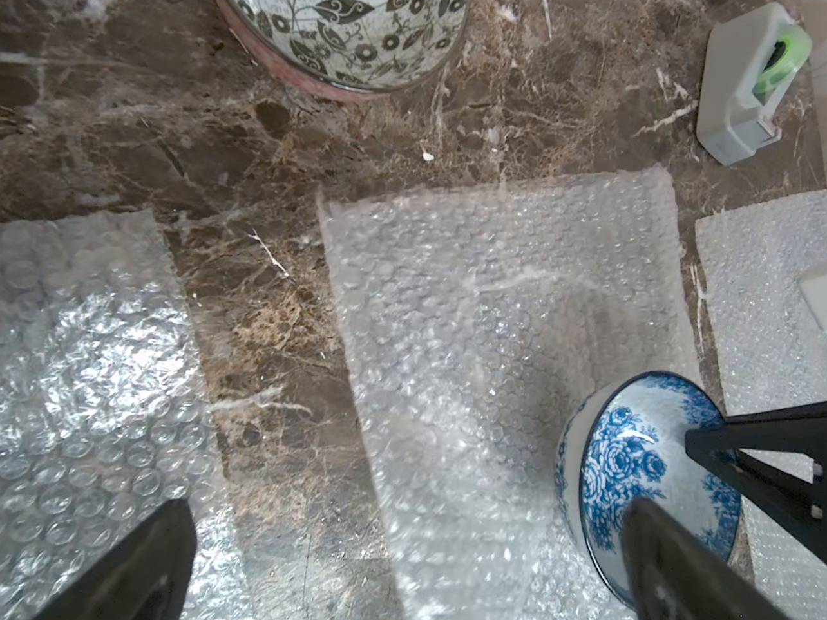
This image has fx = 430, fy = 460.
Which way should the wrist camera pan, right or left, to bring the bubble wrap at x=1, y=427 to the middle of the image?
left

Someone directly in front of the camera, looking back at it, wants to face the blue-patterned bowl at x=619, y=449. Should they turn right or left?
left

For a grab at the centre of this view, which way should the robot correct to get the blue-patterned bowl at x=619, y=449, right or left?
right

